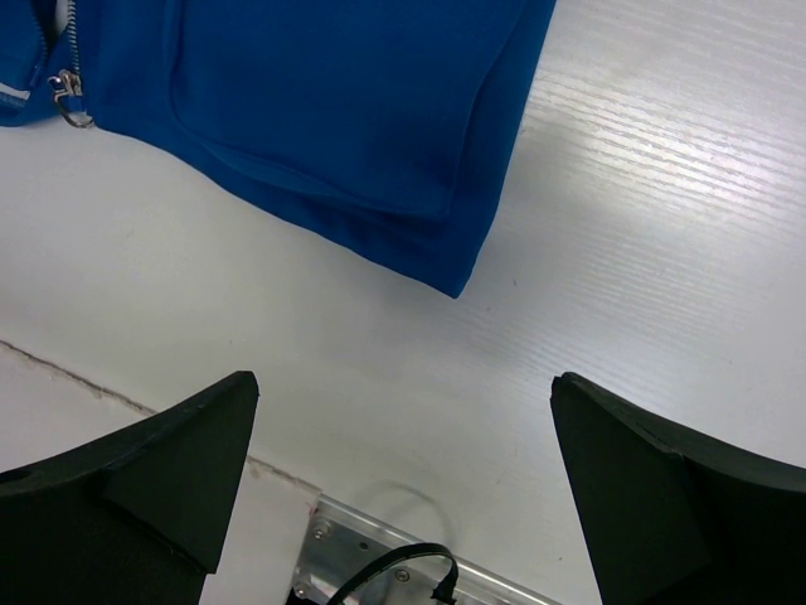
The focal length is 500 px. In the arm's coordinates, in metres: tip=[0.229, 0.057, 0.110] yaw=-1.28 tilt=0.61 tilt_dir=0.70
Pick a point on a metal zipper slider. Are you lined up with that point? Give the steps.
Metal zipper slider: pixel (68, 95)
Where the gripper would land, going straight down: (458, 294)
Error right in the picture ≈ -0.229 m
Error up in the picture ≈ 0.099 m
Picture right, in the arm's axes = (cos(yaw), sin(yaw)) = (cos(-1.28), sin(-1.28)) = (0.287, -0.958)
Picture up, in the arm's axes = (-sin(yaw), cos(yaw)) = (0.958, 0.287)
Move = error right × picture right + error up × picture up = -0.229 × (0.287, -0.958) + 0.099 × (0.958, 0.287) = (0.029, 0.248) m
Target = tip + move = (0.229, 0.057) + (0.029, 0.248) = (0.258, 0.305) m
Distance to move = √(0.029² + 0.248²) = 0.250 m
Lined up (within 0.02 m)? 0.250 ≥ 0.02, so no
